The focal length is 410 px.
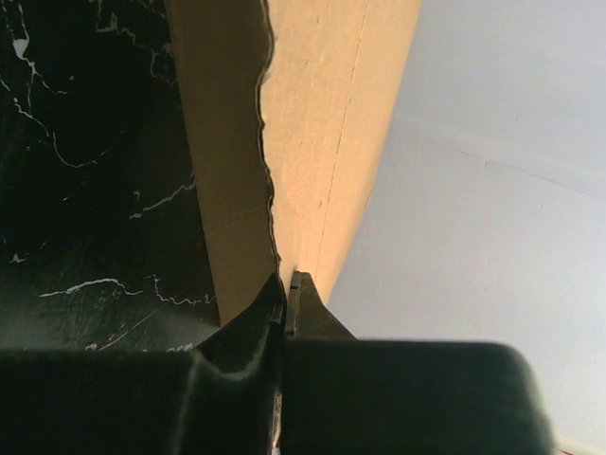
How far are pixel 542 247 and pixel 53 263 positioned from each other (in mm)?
698

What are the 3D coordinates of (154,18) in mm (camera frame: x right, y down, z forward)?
(-44, -62, 122)

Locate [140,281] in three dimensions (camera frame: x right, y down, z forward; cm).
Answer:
(-6.4, 2.1, 16.2)

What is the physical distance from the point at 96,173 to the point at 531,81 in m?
0.762

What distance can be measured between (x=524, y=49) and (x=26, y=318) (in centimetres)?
81.5

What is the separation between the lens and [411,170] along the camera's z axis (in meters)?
0.691

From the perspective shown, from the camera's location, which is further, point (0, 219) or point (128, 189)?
point (128, 189)

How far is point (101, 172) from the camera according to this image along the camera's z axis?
121 mm

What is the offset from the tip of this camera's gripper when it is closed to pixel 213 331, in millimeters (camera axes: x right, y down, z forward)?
(-55, 50, 126)

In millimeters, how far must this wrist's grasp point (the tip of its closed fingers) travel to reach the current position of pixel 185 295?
82

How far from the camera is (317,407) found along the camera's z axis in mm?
30

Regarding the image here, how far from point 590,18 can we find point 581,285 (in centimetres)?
45.8

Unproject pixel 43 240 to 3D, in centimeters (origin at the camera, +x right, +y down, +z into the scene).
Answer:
(-6.7, 0.3, 10.7)

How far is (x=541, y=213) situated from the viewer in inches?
25.72

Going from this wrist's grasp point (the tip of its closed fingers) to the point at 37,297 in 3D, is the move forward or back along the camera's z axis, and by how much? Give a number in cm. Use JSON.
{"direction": "back", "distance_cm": 3.9}

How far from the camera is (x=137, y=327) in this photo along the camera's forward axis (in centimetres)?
17.1

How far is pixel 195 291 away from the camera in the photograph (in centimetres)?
22.1

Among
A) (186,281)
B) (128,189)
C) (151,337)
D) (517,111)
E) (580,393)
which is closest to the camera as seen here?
(128,189)

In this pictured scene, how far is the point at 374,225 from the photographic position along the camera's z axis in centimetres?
68.4

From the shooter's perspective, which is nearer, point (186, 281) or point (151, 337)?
point (151, 337)

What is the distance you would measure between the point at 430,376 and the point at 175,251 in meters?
0.166

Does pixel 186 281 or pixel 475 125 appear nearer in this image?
pixel 186 281

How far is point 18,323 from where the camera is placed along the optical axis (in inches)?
4.22

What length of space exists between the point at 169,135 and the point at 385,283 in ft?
1.846

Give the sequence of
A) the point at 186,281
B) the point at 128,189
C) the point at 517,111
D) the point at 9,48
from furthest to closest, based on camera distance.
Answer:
1. the point at 517,111
2. the point at 186,281
3. the point at 128,189
4. the point at 9,48

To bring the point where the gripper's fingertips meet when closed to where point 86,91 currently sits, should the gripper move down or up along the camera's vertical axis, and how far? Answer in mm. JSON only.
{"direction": "up", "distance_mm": 54}

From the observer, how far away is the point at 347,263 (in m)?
0.680
